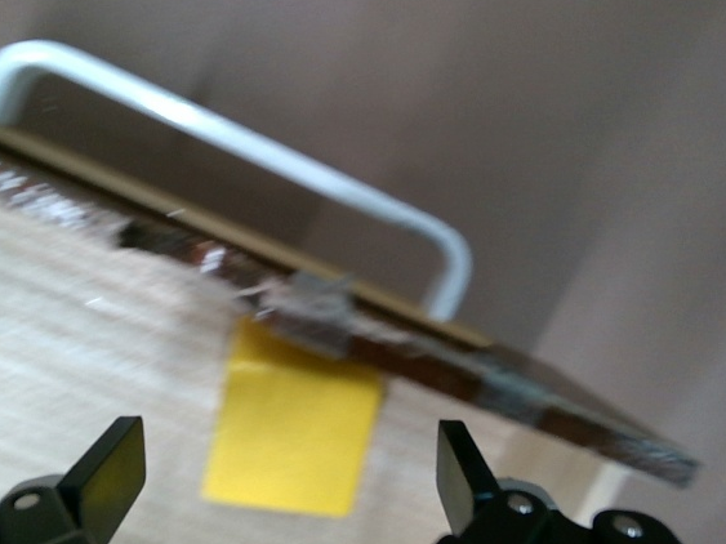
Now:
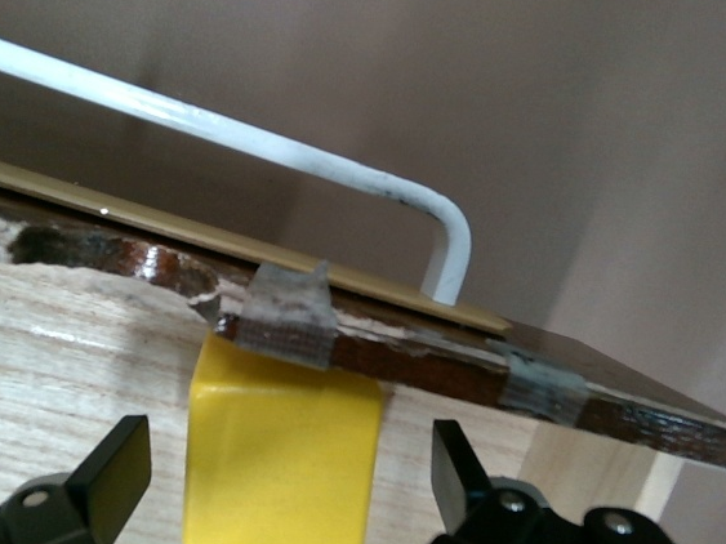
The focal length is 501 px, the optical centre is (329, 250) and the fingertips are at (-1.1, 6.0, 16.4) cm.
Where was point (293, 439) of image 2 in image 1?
[301, 416]
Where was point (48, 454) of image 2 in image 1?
[86, 411]
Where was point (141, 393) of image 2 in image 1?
[175, 365]
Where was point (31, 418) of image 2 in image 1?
[78, 377]
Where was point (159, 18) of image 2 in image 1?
[219, 39]
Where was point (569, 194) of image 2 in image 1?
[569, 232]
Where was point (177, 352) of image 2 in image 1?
[209, 333]
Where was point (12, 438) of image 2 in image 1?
[57, 394]
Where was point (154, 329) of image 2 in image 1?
[193, 312]
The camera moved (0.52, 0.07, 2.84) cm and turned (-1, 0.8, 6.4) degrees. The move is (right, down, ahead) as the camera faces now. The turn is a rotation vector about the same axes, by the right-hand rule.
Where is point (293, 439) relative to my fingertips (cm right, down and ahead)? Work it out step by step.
In image 1: (301, 416)
Lens distortion: small
Corrected for the turn = (301, 416) rotated by (1, -0.8, -6.4) degrees = (312, 409)
Disparity in y = 409 - 439 = -30 px
Pixels from centre = 409 - 250 = 159 px
Depth = (focal length * move down - pixels from centre * move ahead) / disparity = (501 * 0.07 - 159 * 2.84) / (-30) = (35.07 - 451.56) / (-30) = -416.49 / (-30) = 13.9 cm
Right of the camera = (x - centre x) * depth / focal length = (293 - 329) * 13.9 / 501 = -1.0 cm
Down from the camera = (y - centre y) * depth / focal length = (439 - 250) * 13.9 / 501 = 5.2 cm
Offset = (right, down, depth) - fingertips = (-1.0, 5.2, 13.9) - (-1.1, 6.0, 16.4) = (0.1, -0.8, -2.5) cm
Between the fingers? yes
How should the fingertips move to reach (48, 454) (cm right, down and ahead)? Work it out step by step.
In image 1: (86, 411)
Lens distortion: small
Corrected for the turn = (86, 411) rotated by (1, -0.8, -6.4) degrees = (98, 429)
Disparity in x = 98 - 48 = 50 px
Pixels from centre = 98 - 329 = -231 px
Depth = (focal length * move right - pixels from centre * move ahead) / disparity = (501 * 0.52 - (-231) * 2.84) / 50 = (260.52 - (-656.04)) / 50 = 916.56 / 50 = 18.3 cm
Right of the camera = (x - centre x) * depth / focal length = (48 - 329) * 18.3 / 501 = -10.3 cm
Down from the camera = (y - centre y) * depth / focal length = (454 - 250) * 18.3 / 501 = 7.5 cm
Offset = (right, down, depth) - fingertips = (-10.3, 7.5, 18.3) - (-1.1, 6.0, 16.4) = (-9.2, 1.5, 1.9) cm
Between the fingers? no
